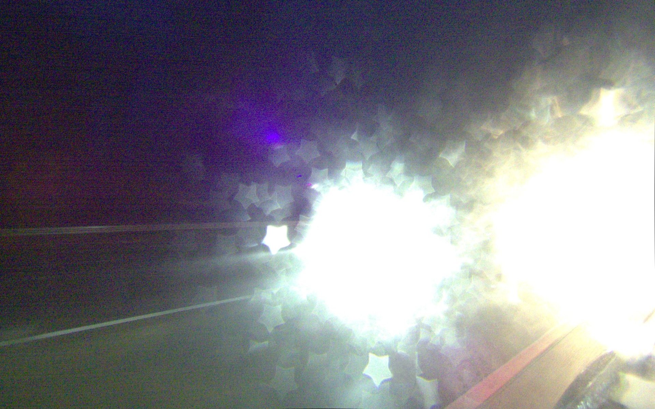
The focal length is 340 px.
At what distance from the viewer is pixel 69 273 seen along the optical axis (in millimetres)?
7151

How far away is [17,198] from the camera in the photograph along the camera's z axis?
21969 millimetres

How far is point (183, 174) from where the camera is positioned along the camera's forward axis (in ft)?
254

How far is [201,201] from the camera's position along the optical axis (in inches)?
1153

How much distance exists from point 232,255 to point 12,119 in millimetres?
33502

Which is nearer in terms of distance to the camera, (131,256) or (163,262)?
(163,262)

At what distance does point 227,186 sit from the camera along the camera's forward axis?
1293 inches

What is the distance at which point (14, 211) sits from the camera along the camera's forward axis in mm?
21000

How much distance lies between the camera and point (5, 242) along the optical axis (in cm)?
1390

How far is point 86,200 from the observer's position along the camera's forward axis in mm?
23150

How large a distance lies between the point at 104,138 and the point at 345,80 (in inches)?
1640

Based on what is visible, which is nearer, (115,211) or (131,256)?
(131,256)

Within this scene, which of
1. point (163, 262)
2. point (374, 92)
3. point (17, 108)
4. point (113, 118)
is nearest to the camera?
point (374, 92)

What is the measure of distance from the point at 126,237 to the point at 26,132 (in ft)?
84.2

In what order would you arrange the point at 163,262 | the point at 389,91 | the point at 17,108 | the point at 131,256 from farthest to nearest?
1. the point at 17,108
2. the point at 131,256
3. the point at 163,262
4. the point at 389,91

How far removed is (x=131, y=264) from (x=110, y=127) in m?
34.0

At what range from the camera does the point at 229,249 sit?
38.8 ft

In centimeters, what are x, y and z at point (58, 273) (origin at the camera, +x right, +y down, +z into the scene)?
(-573, 152, 733)

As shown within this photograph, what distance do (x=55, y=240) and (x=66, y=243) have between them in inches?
22.2

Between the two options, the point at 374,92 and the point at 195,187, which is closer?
the point at 374,92

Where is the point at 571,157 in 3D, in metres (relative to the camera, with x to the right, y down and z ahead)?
(57.27, -9.51, 78.14)

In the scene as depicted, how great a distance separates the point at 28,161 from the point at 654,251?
3256 cm

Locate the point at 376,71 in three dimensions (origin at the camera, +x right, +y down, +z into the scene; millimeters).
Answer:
(189, -443, 1205)
